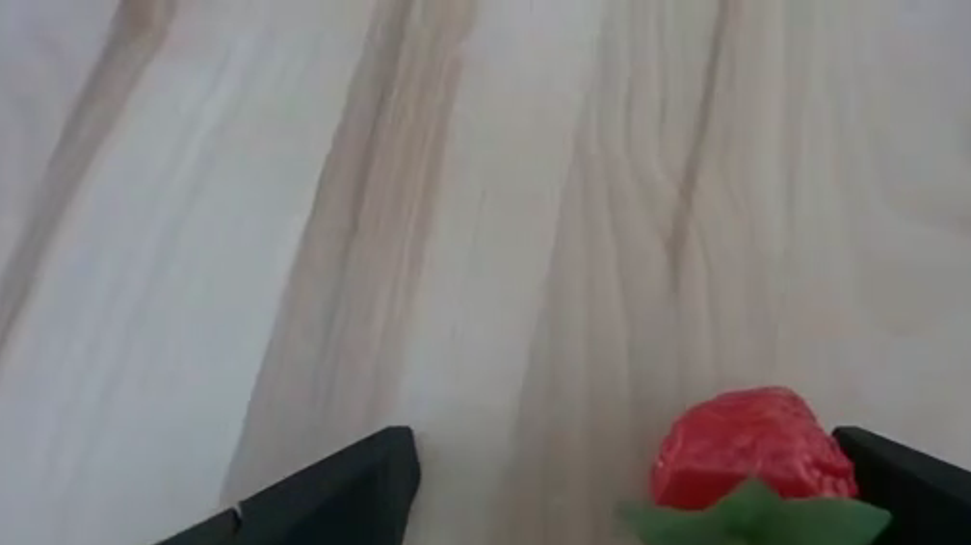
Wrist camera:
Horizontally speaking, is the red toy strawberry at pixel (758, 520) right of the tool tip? Yes.
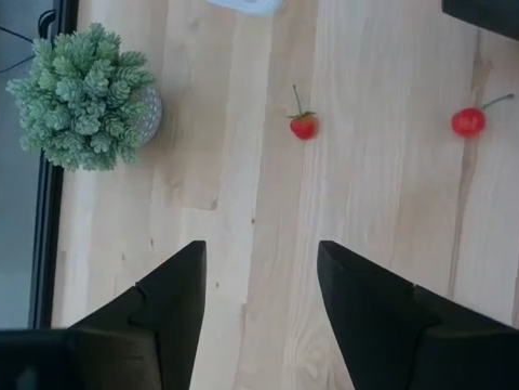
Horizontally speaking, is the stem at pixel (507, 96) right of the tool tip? Yes.
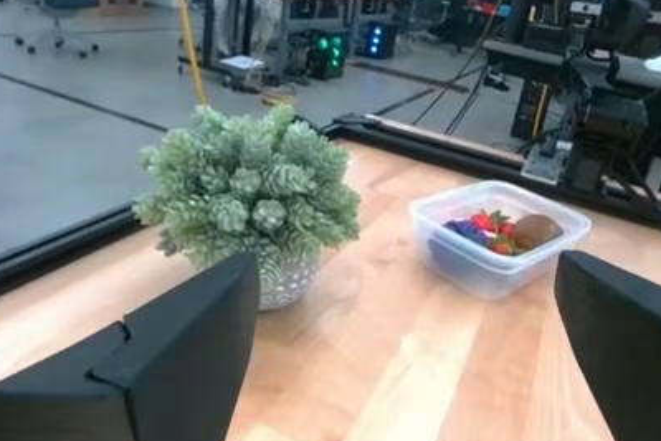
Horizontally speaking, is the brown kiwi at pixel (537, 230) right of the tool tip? Yes.
